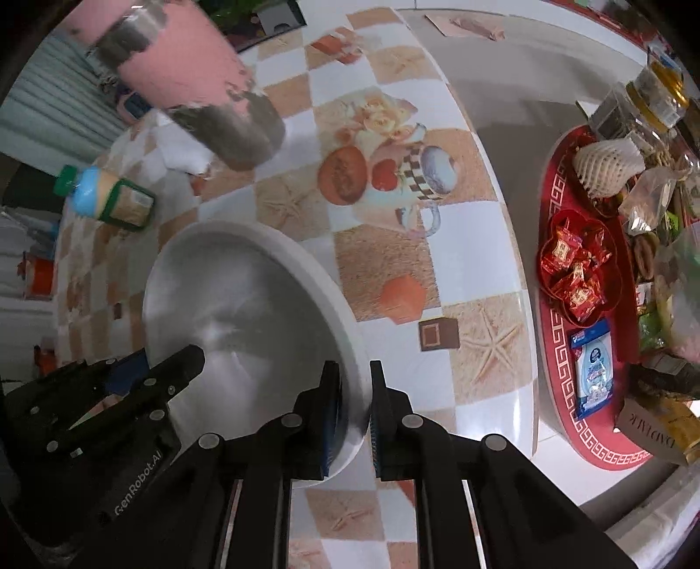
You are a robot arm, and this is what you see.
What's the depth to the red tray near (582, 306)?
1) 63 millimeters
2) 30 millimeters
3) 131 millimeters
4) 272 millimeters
4
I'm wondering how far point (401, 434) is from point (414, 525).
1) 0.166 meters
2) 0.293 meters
1
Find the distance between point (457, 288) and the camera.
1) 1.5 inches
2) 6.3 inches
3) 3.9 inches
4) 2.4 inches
2
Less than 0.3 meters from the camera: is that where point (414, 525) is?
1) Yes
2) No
1
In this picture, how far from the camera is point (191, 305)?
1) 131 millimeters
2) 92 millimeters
1
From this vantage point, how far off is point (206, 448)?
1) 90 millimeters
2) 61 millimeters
2
